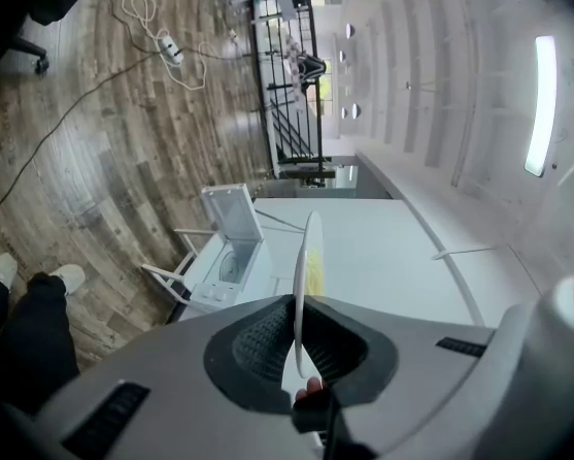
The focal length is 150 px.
- how far away is point (394, 165) from the camera in this shot
- The depth is 2.68 metres.
- Does the camera see point (432, 191) from a shorter distance than point (329, 137)?
- Yes
- I need the depth offset of point (308, 158) relative to point (221, 138), please.
- 1.67 metres behind.
